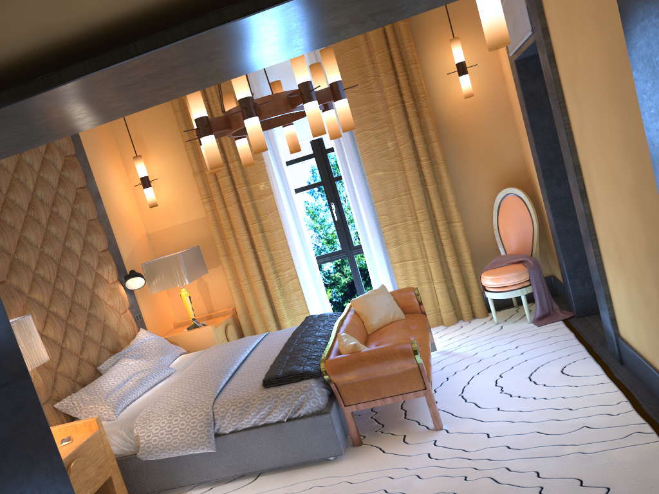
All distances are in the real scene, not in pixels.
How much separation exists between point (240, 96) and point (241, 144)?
896 millimetres

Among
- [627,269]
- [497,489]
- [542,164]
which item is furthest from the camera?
[542,164]

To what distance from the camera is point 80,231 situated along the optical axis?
4.86 m

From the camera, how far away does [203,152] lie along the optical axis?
152 inches

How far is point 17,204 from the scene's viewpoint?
4.23 metres

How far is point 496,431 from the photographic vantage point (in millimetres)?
3324

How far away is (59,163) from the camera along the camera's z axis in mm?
4804

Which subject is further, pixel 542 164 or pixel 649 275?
pixel 542 164

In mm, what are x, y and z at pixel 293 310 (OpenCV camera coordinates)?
(-373, 527, 5848)

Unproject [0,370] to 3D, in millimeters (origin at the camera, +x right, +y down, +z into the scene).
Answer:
(-1269, 429, 2200)

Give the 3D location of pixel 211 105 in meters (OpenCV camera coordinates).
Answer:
(-1.15, -1.49, 5.53)

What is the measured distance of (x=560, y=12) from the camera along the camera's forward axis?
312 centimetres

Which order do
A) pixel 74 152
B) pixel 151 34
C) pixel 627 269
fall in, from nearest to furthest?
pixel 151 34
pixel 627 269
pixel 74 152

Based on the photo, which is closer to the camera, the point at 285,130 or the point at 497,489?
the point at 497,489

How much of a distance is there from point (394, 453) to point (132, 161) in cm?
416

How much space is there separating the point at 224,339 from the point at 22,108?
421 centimetres

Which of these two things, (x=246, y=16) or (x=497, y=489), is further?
(x=497, y=489)

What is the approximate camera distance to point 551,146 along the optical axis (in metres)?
4.55

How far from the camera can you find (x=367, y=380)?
11.7 feet

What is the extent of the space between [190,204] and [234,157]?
0.78 m

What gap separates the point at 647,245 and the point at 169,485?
315 centimetres

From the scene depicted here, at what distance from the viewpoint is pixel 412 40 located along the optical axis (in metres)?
5.17

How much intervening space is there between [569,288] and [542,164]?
1.05m
